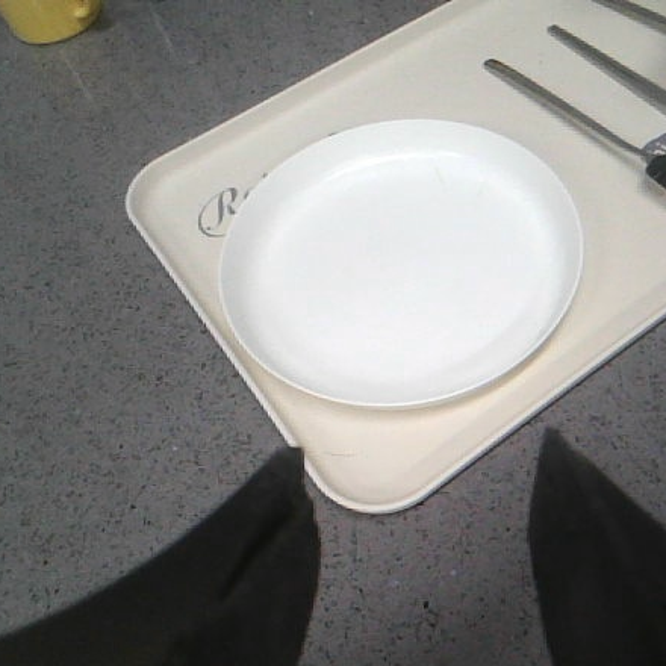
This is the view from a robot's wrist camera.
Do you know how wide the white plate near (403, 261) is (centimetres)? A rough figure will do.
About 18 centimeters.
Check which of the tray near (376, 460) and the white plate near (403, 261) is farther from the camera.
The white plate.
